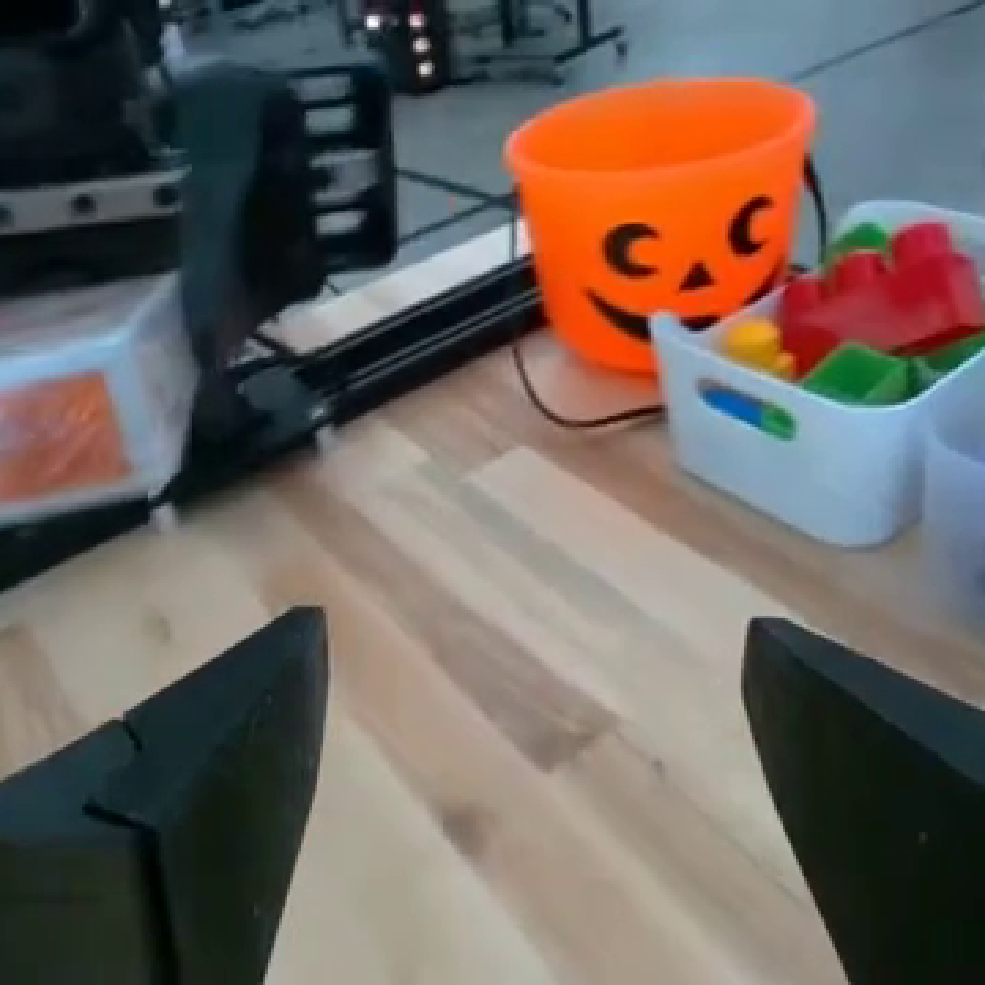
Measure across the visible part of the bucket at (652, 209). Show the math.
Real size ≈ 15.2 cm
Edge pixels: (534, 255), (801, 185)
Size in the image = √((801 − 534)² + (255 − 185)²) = 276 px
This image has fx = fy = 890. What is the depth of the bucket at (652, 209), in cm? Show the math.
Depth = focal length × real size ÷ size in the image = 890 × 15.2 ÷ 276 = 49.0 cm
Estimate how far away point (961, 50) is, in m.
3.868
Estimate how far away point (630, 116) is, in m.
0.571
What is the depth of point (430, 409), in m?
0.570
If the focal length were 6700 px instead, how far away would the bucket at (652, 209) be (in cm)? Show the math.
Depth = focal length × real size ÷ size in the image = 6700 × 15.2 ÷ 276 = 369.0 cm
